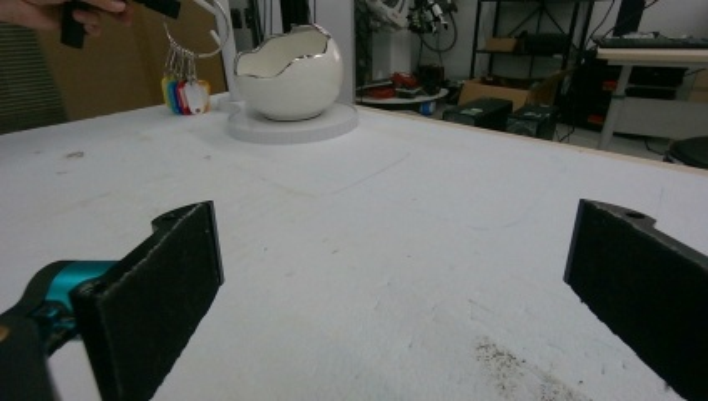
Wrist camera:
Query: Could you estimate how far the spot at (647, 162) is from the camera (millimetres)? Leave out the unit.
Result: 331
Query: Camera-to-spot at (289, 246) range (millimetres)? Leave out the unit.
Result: 231
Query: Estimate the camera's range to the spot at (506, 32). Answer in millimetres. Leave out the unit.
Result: 2892
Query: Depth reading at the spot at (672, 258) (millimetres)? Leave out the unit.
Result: 65
